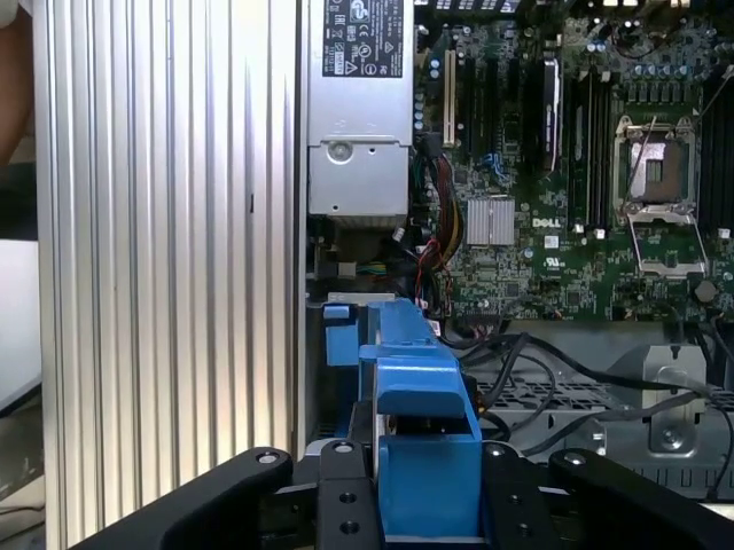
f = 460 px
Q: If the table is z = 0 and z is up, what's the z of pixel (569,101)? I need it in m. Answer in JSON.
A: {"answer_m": 0.038}
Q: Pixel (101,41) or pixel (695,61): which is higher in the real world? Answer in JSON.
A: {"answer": "pixel (695,61)"}
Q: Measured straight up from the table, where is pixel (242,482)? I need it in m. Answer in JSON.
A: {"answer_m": 0.356}
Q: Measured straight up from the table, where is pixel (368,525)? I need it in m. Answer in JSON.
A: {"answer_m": 0.371}
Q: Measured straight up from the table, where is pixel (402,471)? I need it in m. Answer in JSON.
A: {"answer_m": 0.354}
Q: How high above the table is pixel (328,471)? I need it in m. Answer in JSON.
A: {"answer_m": 0.349}
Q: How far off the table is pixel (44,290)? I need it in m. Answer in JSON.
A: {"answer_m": 0.000}
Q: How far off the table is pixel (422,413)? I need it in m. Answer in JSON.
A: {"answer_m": 0.350}
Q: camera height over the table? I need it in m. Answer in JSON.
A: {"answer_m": 0.454}
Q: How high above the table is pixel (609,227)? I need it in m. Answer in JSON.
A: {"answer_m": 0.039}
